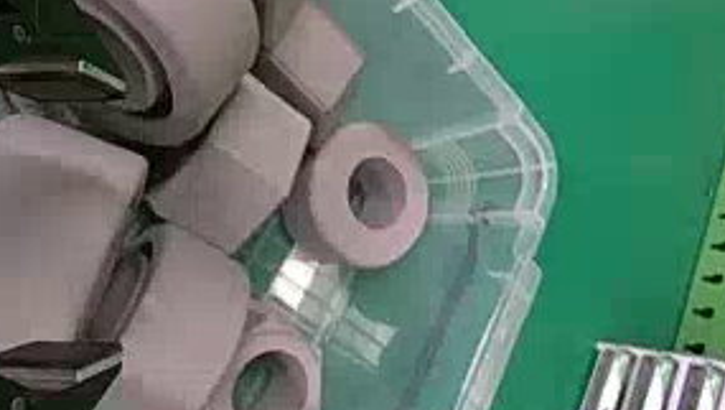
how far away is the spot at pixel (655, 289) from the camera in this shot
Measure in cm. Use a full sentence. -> The spot at pixel (655, 289) has a depth from the camera of 67.6 cm.
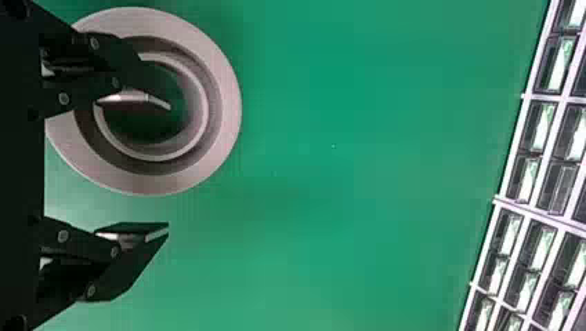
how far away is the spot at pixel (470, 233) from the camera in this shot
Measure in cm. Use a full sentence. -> The spot at pixel (470, 233) has a depth from the camera of 47.8 cm.
